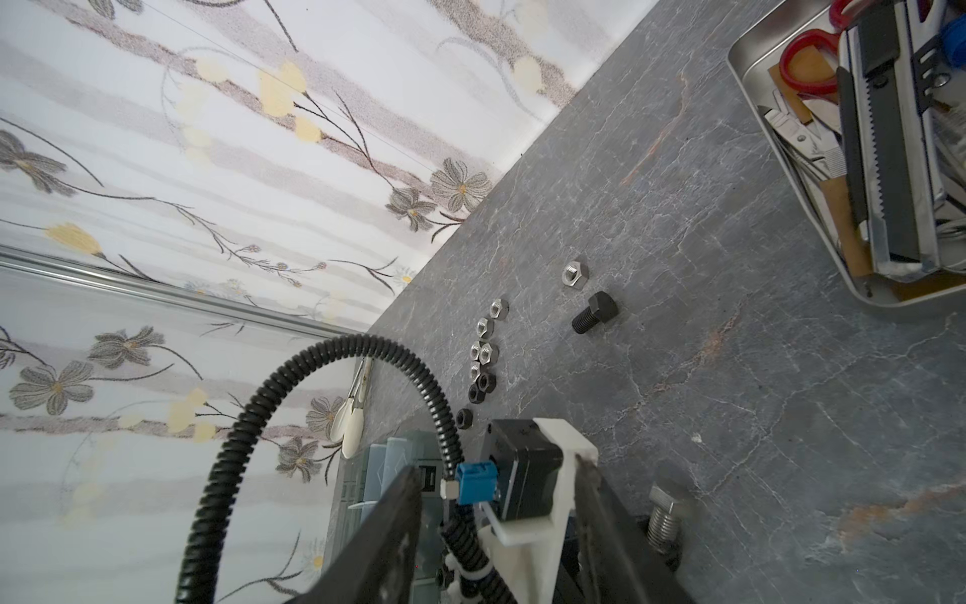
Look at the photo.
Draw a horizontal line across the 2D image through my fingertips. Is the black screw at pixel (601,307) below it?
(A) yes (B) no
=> B
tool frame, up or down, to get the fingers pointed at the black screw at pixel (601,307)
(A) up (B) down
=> B
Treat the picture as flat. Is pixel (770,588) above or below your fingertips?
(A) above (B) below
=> B
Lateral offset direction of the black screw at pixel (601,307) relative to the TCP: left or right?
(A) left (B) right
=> B
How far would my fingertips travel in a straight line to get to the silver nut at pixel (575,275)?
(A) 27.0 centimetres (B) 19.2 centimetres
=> A
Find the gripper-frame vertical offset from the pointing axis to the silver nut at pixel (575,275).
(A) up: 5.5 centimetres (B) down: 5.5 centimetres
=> B
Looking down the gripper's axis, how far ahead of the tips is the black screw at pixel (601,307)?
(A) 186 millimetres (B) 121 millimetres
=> A
